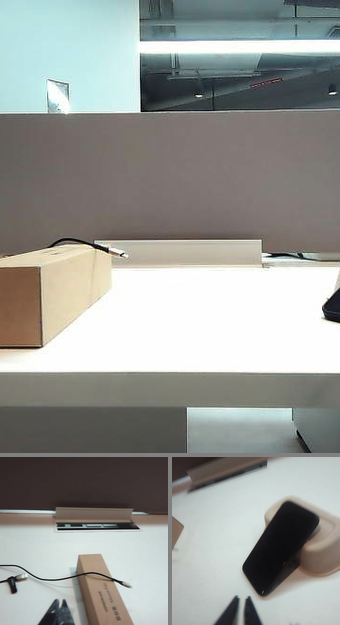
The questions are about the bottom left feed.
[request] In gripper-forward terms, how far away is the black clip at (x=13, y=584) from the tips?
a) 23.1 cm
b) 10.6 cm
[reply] a
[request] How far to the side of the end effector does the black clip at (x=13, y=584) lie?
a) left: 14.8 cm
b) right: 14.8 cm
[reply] a
